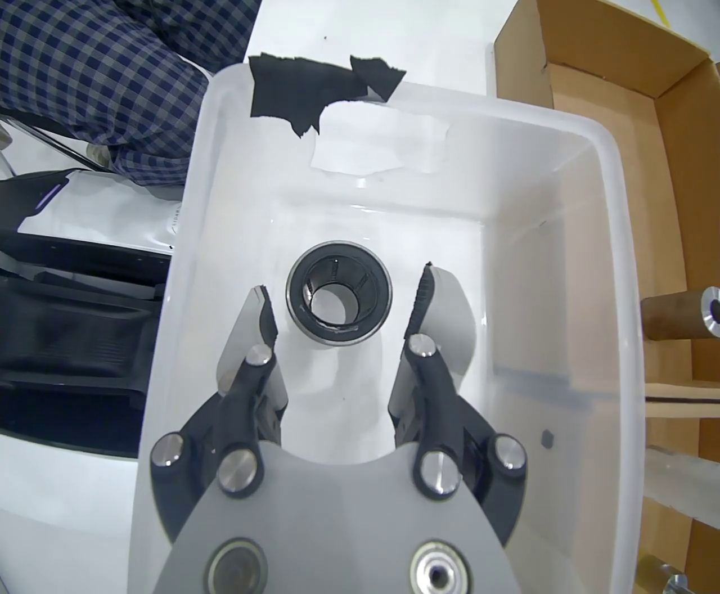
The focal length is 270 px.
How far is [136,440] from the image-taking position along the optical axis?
0.41 m

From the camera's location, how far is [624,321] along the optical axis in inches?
4.29

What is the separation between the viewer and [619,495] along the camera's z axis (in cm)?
9.8

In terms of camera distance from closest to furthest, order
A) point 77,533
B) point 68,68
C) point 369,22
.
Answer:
point 369,22, point 68,68, point 77,533

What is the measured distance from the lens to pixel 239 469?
5.6 centimetres

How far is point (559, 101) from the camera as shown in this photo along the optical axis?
0.807 ft

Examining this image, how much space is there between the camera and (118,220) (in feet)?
1.40

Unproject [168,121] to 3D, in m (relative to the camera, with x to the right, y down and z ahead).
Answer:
(-0.228, -0.209, 0.329)

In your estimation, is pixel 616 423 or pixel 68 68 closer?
pixel 616 423

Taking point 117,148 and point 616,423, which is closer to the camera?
point 616,423

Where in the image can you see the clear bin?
[609, 169]

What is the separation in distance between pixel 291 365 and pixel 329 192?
0.419 feet

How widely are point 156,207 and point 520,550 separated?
0.59m

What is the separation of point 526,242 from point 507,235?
0.073 ft

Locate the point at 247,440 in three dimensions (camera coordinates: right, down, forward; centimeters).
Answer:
(-2.4, 3.7, 6.3)

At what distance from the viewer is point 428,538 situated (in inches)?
1.87

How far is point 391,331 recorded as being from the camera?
7.76 inches

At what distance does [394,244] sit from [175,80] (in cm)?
35.9
